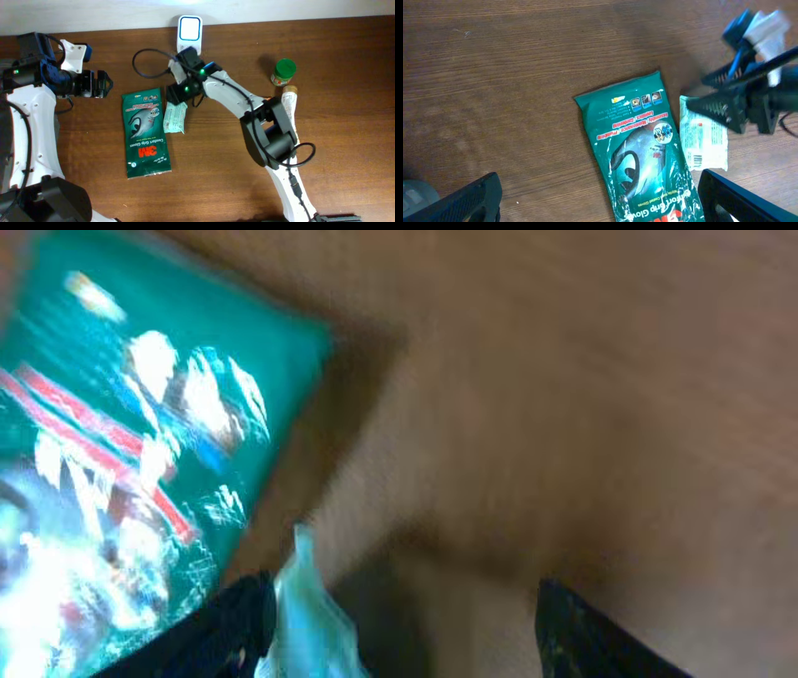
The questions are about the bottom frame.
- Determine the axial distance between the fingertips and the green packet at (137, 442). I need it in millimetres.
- About 42 millimetres, forward only.
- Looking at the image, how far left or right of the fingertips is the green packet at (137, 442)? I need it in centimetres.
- Just about 8.0 centimetres to the left.
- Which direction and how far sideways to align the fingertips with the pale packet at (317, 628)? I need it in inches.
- 0.7 inches to the left.
